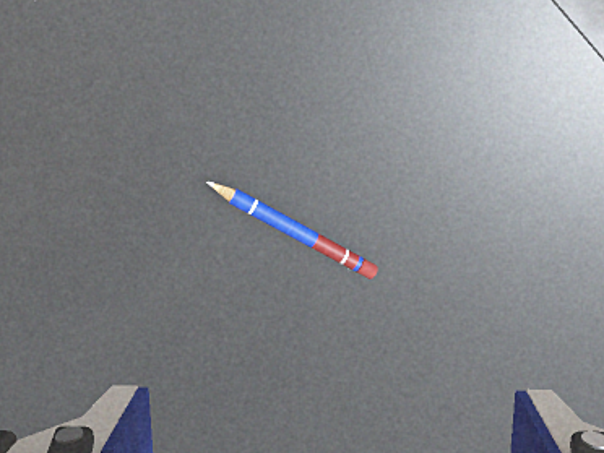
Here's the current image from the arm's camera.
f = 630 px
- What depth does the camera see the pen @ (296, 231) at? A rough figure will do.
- 0.36m
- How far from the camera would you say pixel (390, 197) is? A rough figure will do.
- 0.37m
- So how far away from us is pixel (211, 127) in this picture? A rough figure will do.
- 0.35m
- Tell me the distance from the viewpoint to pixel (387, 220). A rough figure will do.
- 0.37m
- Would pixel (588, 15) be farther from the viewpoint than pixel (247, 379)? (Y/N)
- Y
